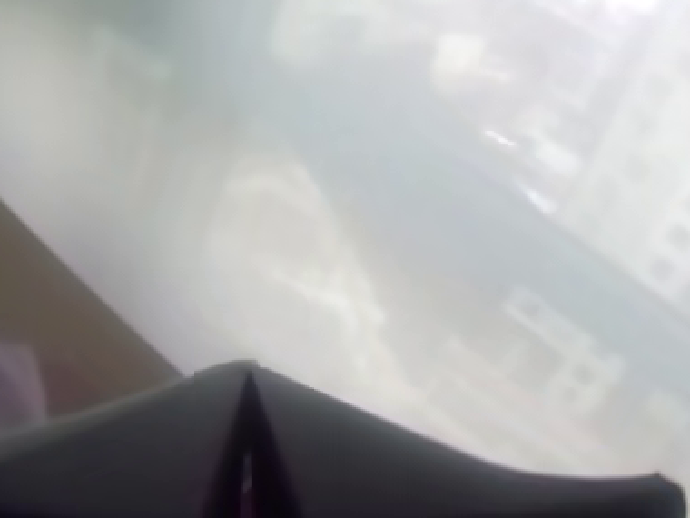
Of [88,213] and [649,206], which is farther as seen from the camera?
[88,213]

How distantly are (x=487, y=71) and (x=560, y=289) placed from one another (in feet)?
0.69

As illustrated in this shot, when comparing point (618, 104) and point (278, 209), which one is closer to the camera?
point (618, 104)

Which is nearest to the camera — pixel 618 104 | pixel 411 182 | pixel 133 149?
pixel 618 104

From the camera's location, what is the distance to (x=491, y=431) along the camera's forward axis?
0.64 meters

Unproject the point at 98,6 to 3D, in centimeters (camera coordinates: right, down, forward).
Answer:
(-32.9, -34.5, 75.3)

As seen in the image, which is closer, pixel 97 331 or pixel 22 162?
pixel 97 331

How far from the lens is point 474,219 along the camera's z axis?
586mm

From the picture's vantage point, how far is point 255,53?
0.65 meters

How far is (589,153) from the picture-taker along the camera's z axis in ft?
1.68

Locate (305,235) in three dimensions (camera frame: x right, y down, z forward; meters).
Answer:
(-0.043, -0.026, 0.689)

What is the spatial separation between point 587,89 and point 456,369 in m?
0.31

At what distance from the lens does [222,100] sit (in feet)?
2.28

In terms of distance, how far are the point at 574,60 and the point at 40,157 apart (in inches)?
31.43

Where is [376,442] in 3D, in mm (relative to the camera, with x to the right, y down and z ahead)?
(3, 18, 59)

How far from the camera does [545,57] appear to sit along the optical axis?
1.664ft

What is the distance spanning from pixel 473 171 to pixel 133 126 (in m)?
0.46

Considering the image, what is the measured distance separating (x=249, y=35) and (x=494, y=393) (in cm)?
46.3

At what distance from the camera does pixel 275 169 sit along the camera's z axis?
686 mm

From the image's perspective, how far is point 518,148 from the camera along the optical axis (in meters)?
0.55

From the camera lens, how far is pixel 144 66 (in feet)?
2.43

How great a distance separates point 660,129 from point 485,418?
0.34 metres

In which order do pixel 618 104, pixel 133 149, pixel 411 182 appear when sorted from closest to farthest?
pixel 618 104 < pixel 411 182 < pixel 133 149
